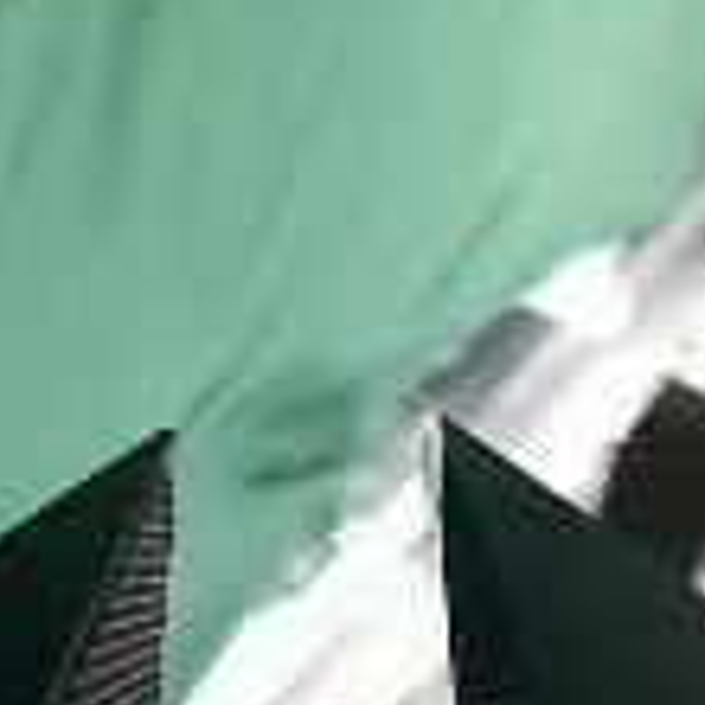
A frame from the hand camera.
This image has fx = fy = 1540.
Operator: Camera distance of the spot at (246, 541)? Report lengths in cm. Reply in plain English.
Robot: I'd estimate 48.7 centimetres.
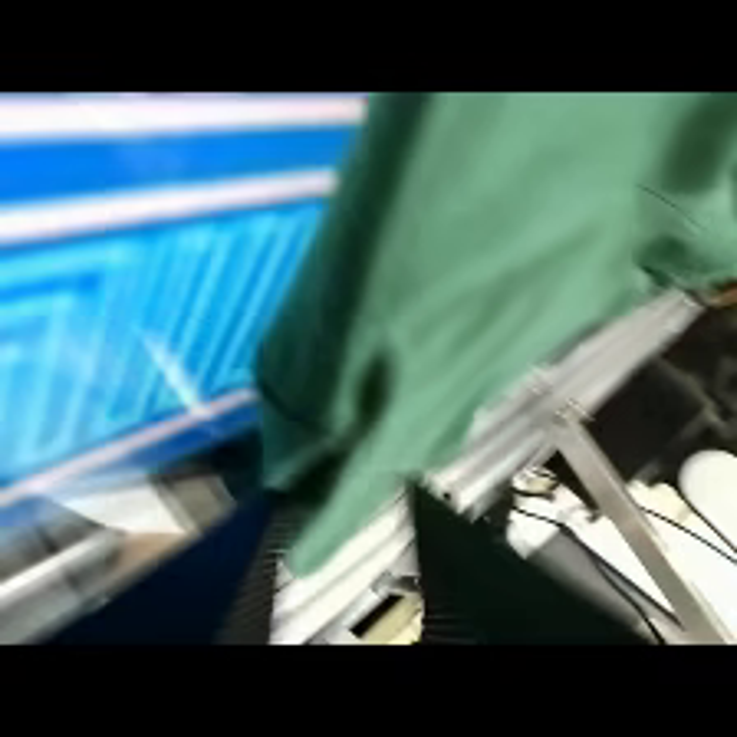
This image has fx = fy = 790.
Operator: Camera distance of the spot at (646, 485)? Report lengths in cm. Reply in plain English.
Robot: I'd estimate 67.6 centimetres.
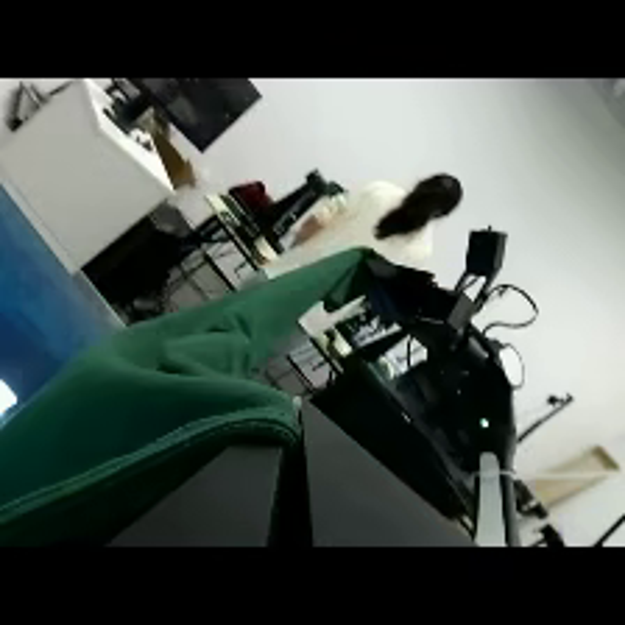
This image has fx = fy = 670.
Operator: Camera distance of the spot at (313, 224)? Report lengths in cm. Reply in plain English.
Robot: I'd estimate 252.0 centimetres.
